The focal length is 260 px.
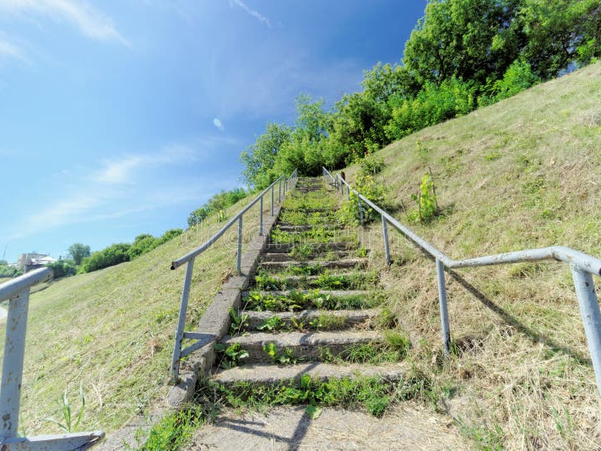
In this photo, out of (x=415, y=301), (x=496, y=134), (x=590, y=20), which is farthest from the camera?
(x=590, y=20)

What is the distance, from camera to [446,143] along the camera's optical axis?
24.2ft

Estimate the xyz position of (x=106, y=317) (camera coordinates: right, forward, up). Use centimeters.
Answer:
(-324, 455, -155)

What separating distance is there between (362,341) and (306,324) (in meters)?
0.69

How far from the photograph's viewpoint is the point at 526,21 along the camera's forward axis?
17.9 m

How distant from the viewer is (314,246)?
4.88m

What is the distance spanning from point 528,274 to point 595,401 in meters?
1.21

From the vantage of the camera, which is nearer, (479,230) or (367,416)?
(367,416)

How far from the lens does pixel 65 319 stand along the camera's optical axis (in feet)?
19.3

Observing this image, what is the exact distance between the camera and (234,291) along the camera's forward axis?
3.56 meters

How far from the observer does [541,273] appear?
2.39 metres

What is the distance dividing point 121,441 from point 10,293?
1585 mm

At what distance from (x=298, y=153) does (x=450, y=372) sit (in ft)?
69.4

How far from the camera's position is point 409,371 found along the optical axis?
233 cm

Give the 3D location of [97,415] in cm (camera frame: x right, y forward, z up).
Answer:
(-166, 223, -157)

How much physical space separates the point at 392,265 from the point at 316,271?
1.16 m

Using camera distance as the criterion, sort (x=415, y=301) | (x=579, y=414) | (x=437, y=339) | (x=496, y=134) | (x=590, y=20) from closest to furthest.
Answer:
1. (x=579, y=414)
2. (x=437, y=339)
3. (x=415, y=301)
4. (x=496, y=134)
5. (x=590, y=20)

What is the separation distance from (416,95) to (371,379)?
24582mm

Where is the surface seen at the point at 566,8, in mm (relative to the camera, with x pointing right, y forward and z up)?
(17206, 16523, 14009)

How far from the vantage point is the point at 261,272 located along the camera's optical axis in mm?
4130

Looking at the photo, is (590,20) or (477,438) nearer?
(477,438)

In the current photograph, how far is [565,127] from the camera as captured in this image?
4.47 metres

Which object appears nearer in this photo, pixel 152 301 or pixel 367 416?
pixel 367 416
